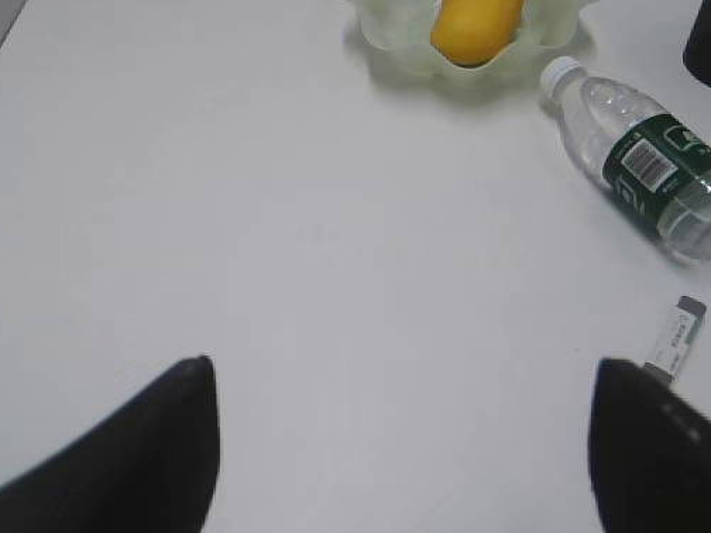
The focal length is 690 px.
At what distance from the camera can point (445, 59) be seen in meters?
0.501

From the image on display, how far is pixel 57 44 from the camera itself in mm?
597

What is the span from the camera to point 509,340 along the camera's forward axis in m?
0.402

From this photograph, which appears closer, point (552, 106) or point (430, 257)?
point (430, 257)

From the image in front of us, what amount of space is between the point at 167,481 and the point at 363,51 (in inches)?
20.47

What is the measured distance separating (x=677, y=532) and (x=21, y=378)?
0.388m

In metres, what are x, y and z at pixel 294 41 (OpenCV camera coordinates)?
(-0.053, -0.193, 0.588)

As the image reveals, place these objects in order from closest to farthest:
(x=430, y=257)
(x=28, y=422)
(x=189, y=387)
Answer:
(x=189, y=387) < (x=28, y=422) < (x=430, y=257)

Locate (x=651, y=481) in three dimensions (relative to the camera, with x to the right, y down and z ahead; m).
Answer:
(0.040, 0.029, 0.095)

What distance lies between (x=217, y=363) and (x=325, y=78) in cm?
26.3

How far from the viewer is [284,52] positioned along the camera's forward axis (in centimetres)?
57.8

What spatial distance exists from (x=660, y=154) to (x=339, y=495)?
0.273m

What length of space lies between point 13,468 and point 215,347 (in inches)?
4.51

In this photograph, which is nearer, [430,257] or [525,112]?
[430,257]

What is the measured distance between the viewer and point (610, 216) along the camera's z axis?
455 mm

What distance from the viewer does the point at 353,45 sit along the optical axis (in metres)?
0.581

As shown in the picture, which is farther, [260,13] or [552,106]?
[260,13]

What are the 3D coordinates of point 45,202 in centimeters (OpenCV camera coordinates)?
(-21.1, -4.4, 48.5)

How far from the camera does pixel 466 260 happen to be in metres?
0.438

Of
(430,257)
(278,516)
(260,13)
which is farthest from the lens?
(260,13)

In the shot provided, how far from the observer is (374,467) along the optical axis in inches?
14.26

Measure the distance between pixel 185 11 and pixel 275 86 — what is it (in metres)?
0.142

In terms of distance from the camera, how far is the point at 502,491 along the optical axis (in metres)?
0.352
